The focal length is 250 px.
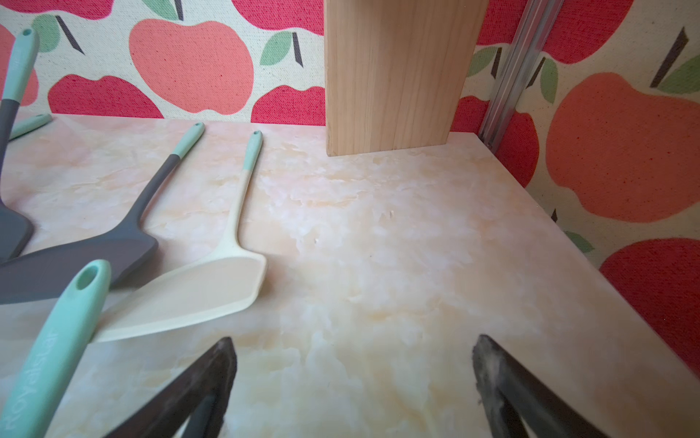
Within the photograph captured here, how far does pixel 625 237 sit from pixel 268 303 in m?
0.386

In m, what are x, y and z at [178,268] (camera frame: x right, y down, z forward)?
(-0.138, 0.043, 0.195)

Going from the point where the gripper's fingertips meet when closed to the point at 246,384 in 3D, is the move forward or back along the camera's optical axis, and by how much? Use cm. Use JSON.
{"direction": "forward", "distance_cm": 5.4}

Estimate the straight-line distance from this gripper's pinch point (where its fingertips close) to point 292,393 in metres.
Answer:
0.083

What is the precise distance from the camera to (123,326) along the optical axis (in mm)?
126

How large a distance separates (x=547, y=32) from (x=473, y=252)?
0.360m

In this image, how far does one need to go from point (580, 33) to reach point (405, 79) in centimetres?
24.2

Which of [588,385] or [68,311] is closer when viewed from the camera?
[68,311]

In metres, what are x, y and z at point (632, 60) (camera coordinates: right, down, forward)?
(0.312, -0.155, 0.271)

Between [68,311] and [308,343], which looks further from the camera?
[308,343]

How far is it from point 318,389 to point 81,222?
271 mm

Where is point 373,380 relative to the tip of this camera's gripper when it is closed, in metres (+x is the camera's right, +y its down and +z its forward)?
(0.013, 0.050, 0.060)

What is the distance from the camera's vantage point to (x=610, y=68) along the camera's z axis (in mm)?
293

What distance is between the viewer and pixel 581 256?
9.60 inches

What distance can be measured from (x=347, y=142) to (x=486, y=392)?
311mm

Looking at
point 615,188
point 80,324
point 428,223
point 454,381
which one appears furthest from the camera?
point 615,188

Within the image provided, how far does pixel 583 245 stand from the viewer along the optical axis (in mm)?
321

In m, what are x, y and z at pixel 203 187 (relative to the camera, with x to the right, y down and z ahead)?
(-0.173, -0.026, 0.287)

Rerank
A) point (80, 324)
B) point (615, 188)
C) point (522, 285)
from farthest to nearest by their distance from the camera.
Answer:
point (615, 188) → point (522, 285) → point (80, 324)

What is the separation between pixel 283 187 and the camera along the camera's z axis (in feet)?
0.967

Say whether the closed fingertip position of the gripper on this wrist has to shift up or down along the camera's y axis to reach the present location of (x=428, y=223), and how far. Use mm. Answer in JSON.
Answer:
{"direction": "up", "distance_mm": 38}

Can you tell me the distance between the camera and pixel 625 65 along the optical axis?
0.278 m

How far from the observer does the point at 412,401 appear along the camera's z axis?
149 mm

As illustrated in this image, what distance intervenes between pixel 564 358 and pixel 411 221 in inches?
6.03

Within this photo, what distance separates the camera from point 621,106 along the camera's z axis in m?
0.284

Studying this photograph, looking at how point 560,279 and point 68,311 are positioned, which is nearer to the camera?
point 68,311

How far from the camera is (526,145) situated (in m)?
0.421
